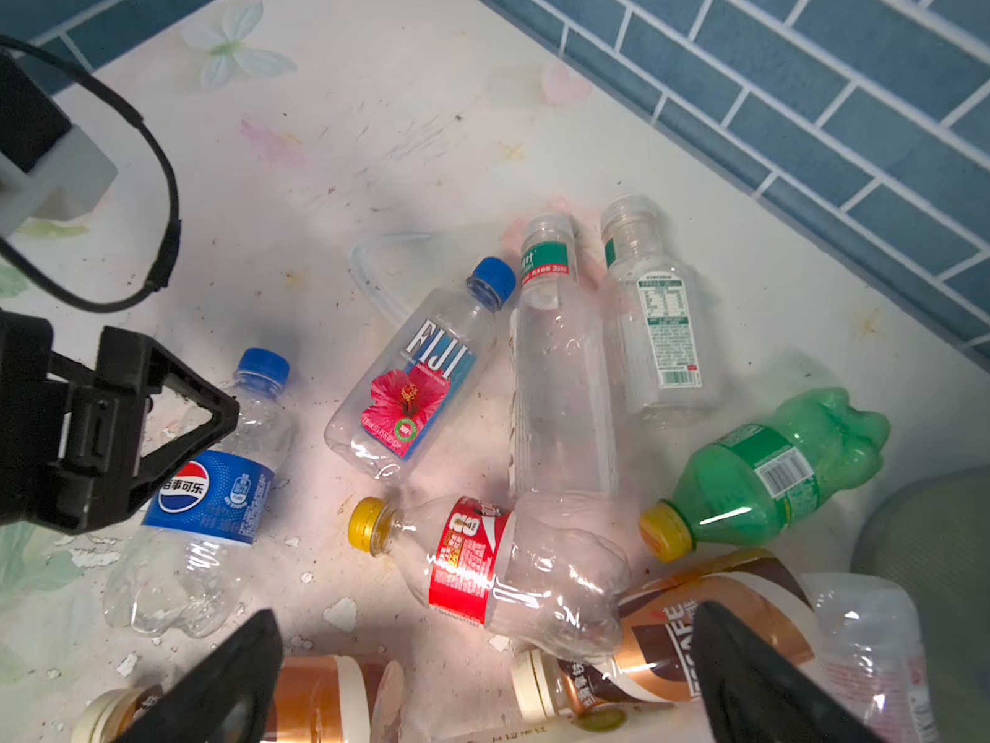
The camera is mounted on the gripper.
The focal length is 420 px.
Query: Quick check: is the end effector to the left of the yellow cap at pixel [667, 537]?
A: No
B: Yes
Result: B
Query: Would the blue label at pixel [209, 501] have to move left to line up with the gripper?
A: No
B: Yes
Result: A
Query: Is the direct distance between the green bottle and the gripper's fingertips over 5.6 inches?
A: No
B: Yes
Result: B
